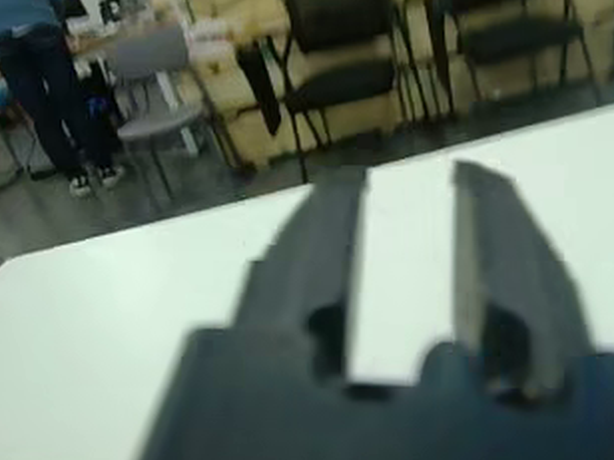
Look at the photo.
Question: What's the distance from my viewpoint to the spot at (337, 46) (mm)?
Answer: 2560 millimetres

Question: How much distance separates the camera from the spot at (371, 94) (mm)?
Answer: 2284 millimetres

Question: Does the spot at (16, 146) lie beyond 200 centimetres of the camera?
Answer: yep

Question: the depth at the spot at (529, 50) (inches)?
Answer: 83.9 inches

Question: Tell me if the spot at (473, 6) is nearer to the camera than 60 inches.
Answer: nope

